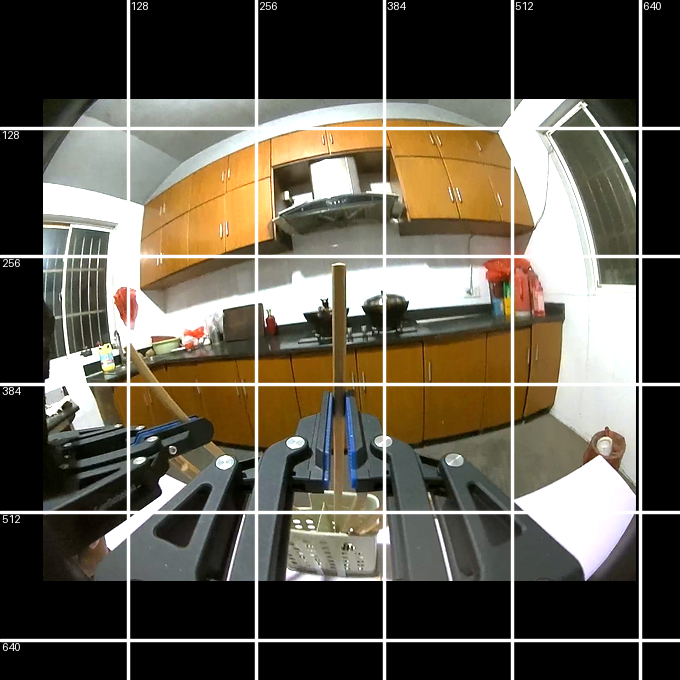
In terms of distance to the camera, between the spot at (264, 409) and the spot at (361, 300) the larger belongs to the spot at (361, 300).
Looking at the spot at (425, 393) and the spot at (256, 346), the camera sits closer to the spot at (425, 393).
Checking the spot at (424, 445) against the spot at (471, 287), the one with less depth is the spot at (424, 445).
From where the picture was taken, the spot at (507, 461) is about 0.9 m away.
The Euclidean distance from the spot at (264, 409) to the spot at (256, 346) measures 0.4 m.
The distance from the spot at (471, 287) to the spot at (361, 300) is 1.0 m.
